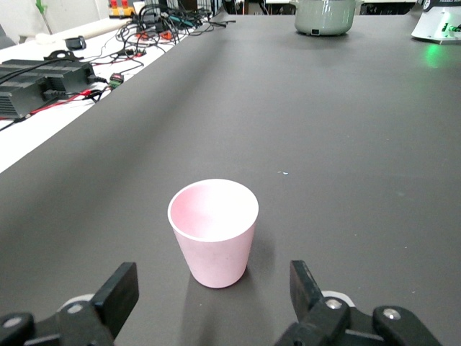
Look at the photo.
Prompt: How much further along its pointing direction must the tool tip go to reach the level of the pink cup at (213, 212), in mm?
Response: Approx. 119 mm.

